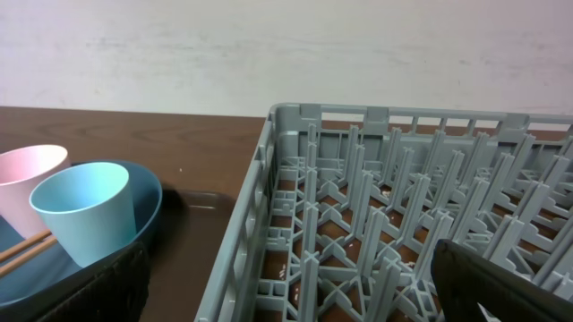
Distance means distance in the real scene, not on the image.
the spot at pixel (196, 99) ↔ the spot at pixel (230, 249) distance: 49 cm
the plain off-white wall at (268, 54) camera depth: 55 cm
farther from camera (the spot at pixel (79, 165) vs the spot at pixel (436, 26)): The spot at pixel (436, 26)
